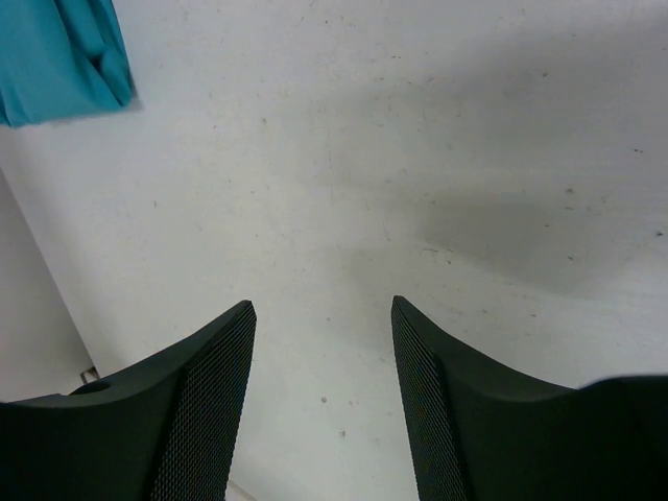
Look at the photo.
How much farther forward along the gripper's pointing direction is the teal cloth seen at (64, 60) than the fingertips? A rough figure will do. 6 inches along the approach axis.
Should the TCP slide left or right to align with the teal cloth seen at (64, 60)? My answer: left.
